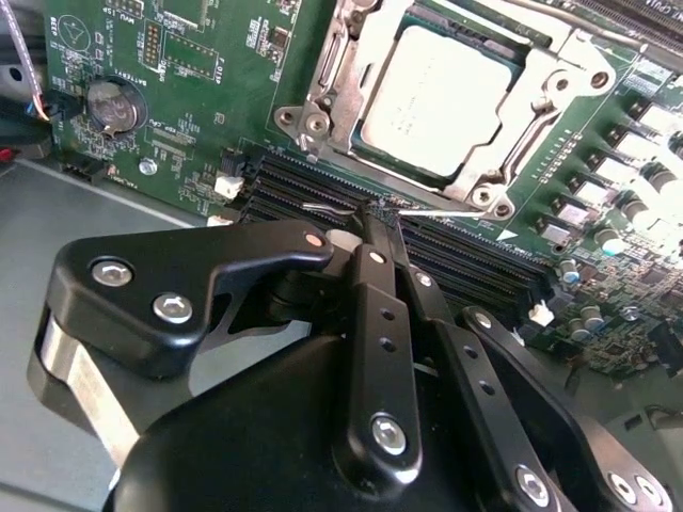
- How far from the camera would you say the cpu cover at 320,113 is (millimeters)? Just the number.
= 154
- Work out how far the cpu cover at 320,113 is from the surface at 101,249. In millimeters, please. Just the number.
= 99
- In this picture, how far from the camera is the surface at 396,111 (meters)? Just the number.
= 0.147
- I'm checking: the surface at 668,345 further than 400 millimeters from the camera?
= No
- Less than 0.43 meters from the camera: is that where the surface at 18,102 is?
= Yes
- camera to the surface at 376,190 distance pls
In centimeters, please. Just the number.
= 17.6
